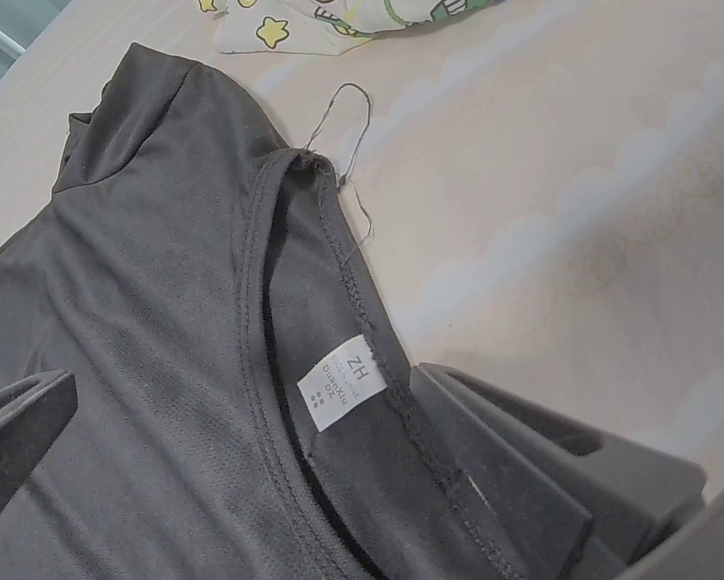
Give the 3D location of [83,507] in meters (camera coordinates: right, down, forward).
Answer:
(-0.126, 0.121, 0.145)

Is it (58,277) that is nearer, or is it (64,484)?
(64,484)

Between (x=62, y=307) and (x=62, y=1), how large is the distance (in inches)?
58.15

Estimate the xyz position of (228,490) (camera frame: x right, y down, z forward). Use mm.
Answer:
(-45, 79, 133)

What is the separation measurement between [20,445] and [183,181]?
0.159m

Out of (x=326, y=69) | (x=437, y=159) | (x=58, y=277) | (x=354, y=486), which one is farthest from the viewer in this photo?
(x=58, y=277)

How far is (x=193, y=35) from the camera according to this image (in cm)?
23.8

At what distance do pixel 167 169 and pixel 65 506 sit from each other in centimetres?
20.2

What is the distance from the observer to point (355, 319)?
0.138 m

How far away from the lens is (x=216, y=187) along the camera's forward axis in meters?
0.164

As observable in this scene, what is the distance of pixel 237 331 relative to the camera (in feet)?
0.486

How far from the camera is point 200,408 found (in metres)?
0.146

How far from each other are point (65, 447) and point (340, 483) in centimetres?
15.3

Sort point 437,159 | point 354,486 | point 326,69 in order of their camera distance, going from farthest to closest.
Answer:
point 326,69, point 437,159, point 354,486

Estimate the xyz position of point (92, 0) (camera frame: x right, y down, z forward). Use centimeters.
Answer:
(-55.1, -61.6, 48.4)

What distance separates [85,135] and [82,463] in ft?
0.770

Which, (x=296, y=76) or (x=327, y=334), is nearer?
(x=327, y=334)

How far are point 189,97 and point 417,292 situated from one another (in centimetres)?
17.1

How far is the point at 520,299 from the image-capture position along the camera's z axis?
0.126 m

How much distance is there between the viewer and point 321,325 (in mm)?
142

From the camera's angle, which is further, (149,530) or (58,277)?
(58,277)

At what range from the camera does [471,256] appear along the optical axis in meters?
0.135

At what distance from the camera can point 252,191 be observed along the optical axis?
149 mm
